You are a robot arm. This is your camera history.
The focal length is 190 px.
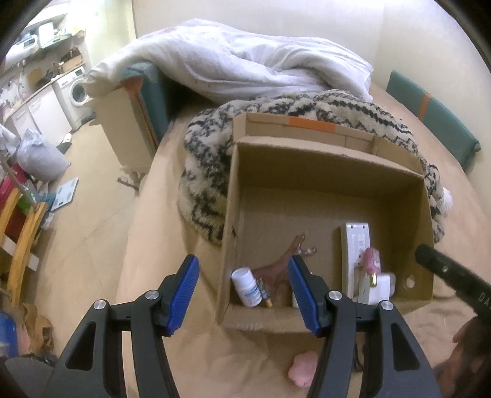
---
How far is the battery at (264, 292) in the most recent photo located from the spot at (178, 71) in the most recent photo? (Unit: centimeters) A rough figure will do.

around 50 centimetres

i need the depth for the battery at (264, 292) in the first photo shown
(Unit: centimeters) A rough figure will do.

around 23 centimetres

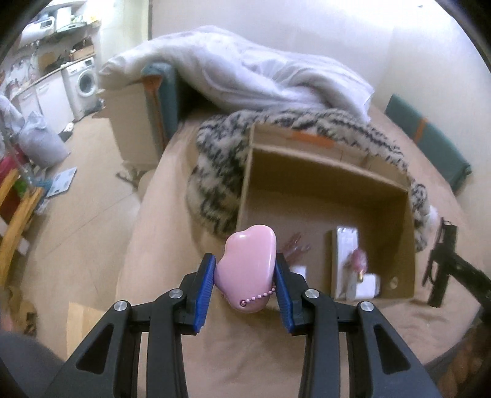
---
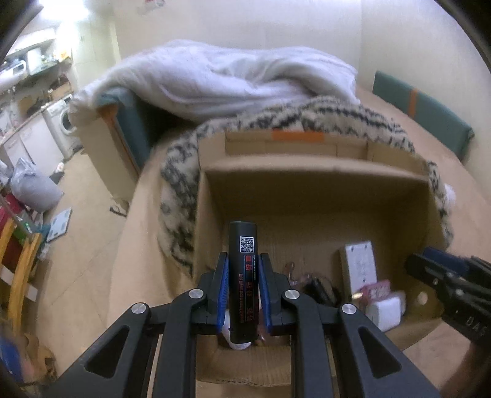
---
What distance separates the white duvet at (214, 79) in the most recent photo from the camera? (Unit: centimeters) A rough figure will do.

around 40 centimetres

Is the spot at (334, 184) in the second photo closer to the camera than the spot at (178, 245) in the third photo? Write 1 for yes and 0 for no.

0

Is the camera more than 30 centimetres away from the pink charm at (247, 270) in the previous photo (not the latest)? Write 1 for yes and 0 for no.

0

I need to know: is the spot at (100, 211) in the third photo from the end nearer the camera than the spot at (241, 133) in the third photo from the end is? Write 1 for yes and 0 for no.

0

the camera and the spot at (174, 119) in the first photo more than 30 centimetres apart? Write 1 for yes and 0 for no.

1

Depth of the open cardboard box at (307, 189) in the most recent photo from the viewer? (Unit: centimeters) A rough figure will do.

around 20 centimetres

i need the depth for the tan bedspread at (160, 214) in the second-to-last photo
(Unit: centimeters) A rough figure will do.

around 33 centimetres

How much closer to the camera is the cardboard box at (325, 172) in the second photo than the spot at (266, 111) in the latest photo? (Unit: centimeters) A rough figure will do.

15 centimetres

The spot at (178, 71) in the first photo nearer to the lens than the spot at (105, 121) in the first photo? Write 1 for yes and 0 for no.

1

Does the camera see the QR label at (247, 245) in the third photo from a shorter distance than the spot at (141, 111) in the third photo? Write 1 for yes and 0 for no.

1

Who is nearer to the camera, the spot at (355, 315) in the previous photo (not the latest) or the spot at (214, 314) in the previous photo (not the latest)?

the spot at (355, 315) in the previous photo (not the latest)

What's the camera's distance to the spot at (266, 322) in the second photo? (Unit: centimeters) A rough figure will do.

around 23 centimetres

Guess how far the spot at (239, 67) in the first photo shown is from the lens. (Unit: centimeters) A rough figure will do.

around 40 centimetres

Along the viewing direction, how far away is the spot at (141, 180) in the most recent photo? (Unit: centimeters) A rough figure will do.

around 41 centimetres

